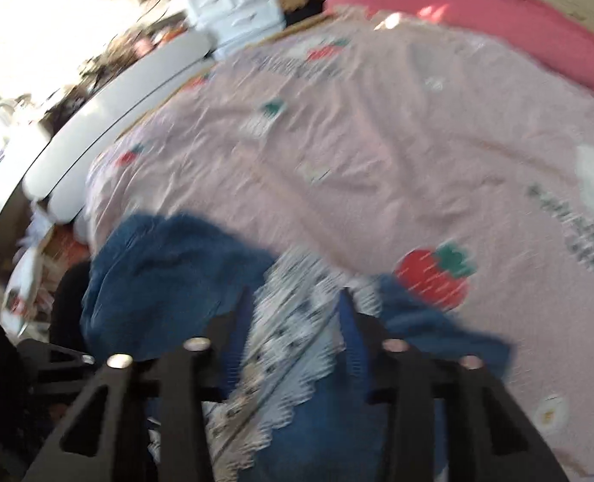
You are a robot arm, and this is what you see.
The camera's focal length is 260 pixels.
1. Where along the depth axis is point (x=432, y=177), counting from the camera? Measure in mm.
217 millimetres.
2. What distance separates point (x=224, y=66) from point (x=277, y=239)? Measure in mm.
503 millimetres.
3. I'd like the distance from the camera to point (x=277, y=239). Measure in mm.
227 millimetres.
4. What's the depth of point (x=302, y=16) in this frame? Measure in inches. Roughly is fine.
46 inches.
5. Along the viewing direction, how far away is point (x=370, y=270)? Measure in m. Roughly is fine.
0.19 metres.
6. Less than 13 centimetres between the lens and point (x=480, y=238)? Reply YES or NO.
NO.
